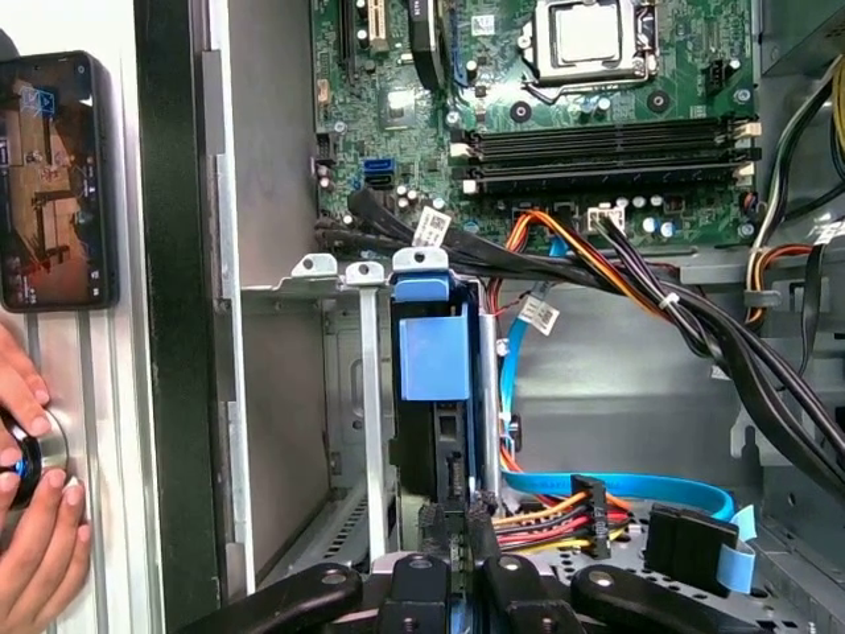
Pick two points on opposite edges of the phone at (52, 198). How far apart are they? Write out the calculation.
Actual size ≈ 16.4 cm
Endpoints: (45, 55), (59, 308)
Apparent size = sqrt((59 - 45)^2 + (308 - 55)^2) = 253 px
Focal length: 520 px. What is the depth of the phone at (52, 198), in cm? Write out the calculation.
Distance from the camera = focal length * actual size / apparent size = 520 * 16.4 / 253 = 33.7 cm
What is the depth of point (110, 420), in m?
0.353
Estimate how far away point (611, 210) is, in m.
0.269
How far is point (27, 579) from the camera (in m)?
0.321
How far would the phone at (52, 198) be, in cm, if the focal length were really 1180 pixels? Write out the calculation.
Distance from the camera = focal length * actual size / apparent size = 1180 * 16.4 / 253 = 76.5 cm
